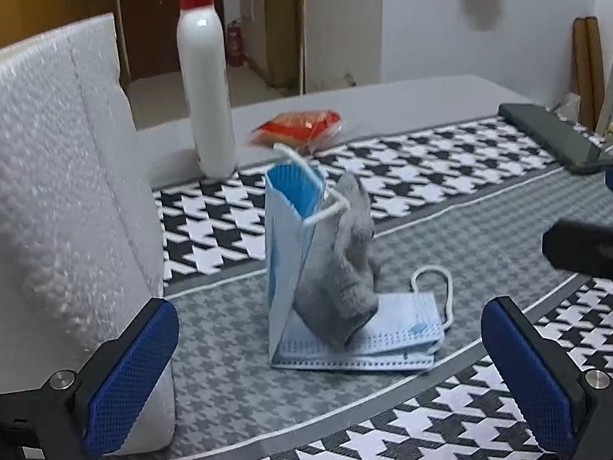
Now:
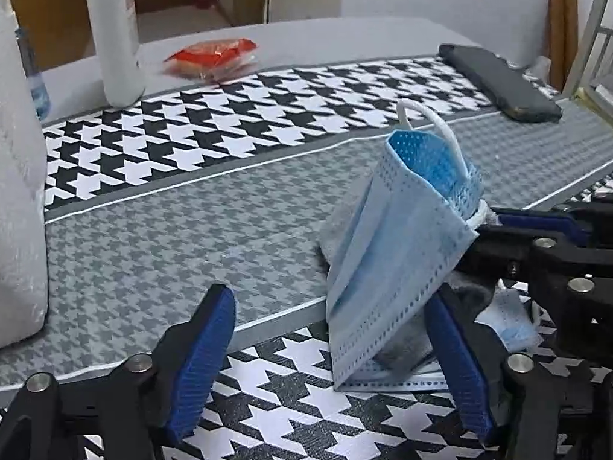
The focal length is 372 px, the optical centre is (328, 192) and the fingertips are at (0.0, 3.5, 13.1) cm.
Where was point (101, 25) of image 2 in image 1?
[198, 97]
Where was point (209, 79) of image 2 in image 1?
[303, 151]
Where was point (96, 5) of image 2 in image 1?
[193, 77]
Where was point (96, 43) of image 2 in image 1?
[193, 116]
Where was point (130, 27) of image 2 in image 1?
[227, 101]
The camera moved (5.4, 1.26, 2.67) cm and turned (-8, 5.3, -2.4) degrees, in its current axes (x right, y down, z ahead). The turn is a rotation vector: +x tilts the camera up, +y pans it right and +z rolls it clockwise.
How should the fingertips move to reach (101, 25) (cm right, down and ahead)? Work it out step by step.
In image 1: (198, 97)
Lens distortion: too large to triangulate
Estimated depth ≈ 22.6 cm
Right of the camera ≈ -17.6 cm
Down from the camera ≈ -12.9 cm
From the fingertips = (right, down, depth) − fingertips = (-17.6, -12.9, 22.6) − (0.0, 3.5, 13.1) = (-17.6, -16.4, 9.5) cm
Is that point where the fingertips would close? no
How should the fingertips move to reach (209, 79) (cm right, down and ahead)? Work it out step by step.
In image 1: (303, 151)
Lens distortion: too large to triangulate
Estimated depth ≈ 32.0 cm
Right of the camera ≈ -11.1 cm
Down from the camera ≈ -10.5 cm
From the fingertips = (right, down, depth) − fingertips = (-11.1, -10.5, 32.0) − (0.0, 3.5, 13.1) = (-11.1, -14.0, 18.9) cm
Is that point where the fingertips would close? no
